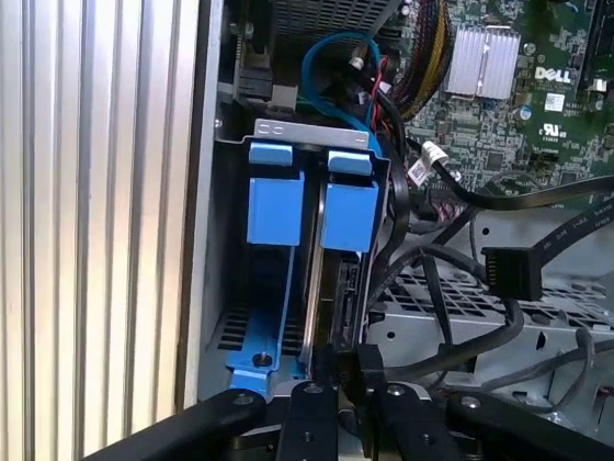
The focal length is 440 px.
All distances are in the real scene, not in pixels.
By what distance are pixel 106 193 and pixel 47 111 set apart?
0.069m

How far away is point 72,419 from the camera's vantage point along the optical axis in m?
0.350

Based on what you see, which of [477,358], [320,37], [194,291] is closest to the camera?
[194,291]

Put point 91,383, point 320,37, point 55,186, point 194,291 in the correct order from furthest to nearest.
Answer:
point 91,383 → point 55,186 → point 320,37 → point 194,291

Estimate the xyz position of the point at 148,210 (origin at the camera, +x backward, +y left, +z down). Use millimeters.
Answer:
(-322, 118, -15)

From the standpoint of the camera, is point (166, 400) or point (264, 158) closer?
point (264, 158)

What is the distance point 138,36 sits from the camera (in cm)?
30.0

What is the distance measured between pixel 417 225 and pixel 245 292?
13.1 centimetres

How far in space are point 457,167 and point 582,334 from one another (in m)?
0.136

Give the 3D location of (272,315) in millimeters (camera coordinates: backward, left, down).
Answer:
(-271, 21, 53)

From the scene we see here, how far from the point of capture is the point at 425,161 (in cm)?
22.4

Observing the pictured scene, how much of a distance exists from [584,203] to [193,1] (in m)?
0.319

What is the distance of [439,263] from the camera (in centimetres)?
33.7

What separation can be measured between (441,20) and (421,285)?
16.9 cm

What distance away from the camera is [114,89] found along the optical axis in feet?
1.000

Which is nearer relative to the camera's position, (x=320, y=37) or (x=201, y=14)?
(x=201, y=14)

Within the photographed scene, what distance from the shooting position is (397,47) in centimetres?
28.1

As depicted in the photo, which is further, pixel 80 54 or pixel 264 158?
pixel 80 54

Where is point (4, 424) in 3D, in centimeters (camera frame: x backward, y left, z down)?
(-34.6, 24.2, 15.5)

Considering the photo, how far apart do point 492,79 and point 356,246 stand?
18.8cm

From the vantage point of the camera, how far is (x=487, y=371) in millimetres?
251

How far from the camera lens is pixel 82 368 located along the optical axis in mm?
342

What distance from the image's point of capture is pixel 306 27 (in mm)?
209
